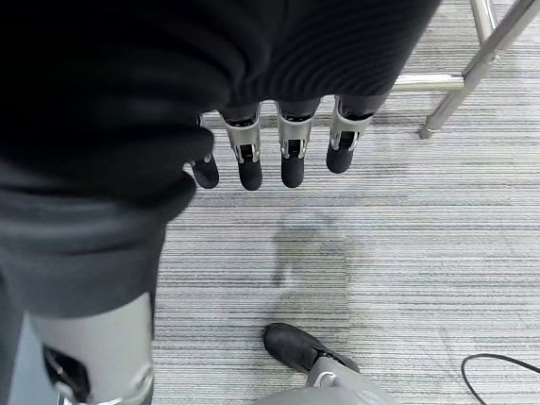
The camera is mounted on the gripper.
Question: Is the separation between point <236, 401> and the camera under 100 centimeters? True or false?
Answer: True.

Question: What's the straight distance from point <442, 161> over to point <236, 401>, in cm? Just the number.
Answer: 66.3

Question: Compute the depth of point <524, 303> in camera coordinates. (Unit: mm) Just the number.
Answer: 581

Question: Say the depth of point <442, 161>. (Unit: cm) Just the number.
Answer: 65.9

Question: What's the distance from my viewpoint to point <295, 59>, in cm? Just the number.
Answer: 7.4

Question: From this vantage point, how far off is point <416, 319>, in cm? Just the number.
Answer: 58.3

